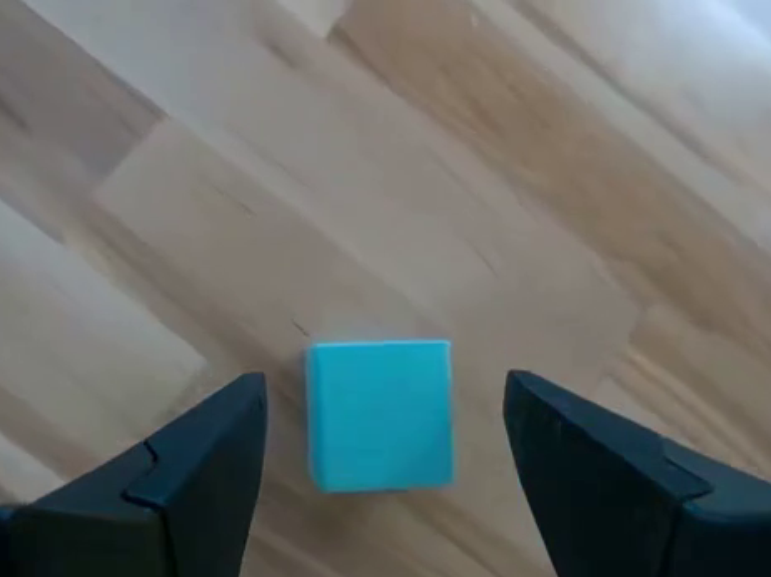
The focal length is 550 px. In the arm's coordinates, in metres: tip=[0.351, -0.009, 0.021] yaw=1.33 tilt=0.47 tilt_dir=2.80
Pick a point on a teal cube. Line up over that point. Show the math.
Teal cube: at (377, 414)
Going straight down, the gripper lands at: (390, 392)
Offset right in the picture: about -0.002 m
Offset up in the picture: about -0.005 m
Picture right, in the arm's axes = (cos(yaw), sin(yaw)) = (cos(1.33), sin(1.33)) = (0.238, 0.971)
Picture up, in the arm's axes = (-sin(yaw), cos(yaw)) = (-0.971, 0.238)
Move = offset right * picture right + offset up * picture up = -0.002 * (0.238, 0.971) + (-0.005) * (-0.971, 0.238) = (0.004, -0.003) m
Target = tip + move = (0.351, -0.009) + (0.004, -0.003) = (0.355, -0.012) m
Length of the move = sqrt(0.004^2 + (-0.003)^2) = 0.005 m
Lined up before the move (within 0.02 m)? 0.005 < 0.02, so yes
